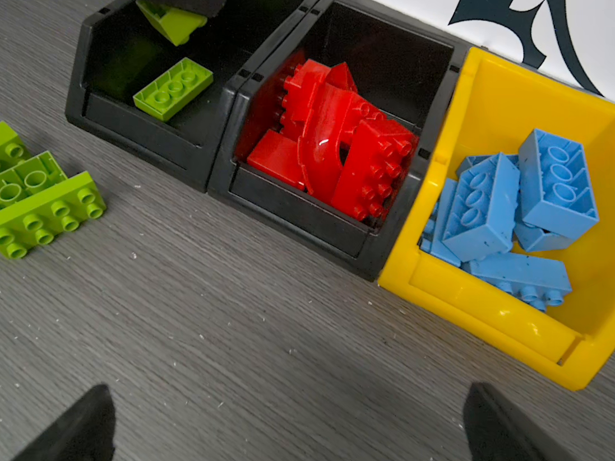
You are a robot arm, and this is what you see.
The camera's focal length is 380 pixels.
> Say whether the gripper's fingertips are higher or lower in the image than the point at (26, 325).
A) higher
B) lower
B
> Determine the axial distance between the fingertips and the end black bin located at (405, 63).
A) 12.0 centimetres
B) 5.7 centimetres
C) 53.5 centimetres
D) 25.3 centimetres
D
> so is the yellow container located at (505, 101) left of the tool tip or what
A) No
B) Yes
A
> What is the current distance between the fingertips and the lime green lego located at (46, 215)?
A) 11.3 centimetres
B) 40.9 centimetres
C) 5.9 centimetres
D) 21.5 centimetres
D
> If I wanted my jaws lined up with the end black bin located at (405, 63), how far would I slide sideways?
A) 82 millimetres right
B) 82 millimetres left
A
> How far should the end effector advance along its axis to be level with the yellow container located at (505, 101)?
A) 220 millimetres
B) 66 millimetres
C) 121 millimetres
A
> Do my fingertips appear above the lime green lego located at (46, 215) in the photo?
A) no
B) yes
A
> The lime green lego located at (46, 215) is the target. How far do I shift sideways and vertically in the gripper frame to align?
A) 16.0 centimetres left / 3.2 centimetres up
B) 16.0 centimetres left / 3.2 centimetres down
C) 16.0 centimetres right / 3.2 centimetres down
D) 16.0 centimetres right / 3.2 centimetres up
B
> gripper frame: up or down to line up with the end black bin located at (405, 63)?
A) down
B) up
B
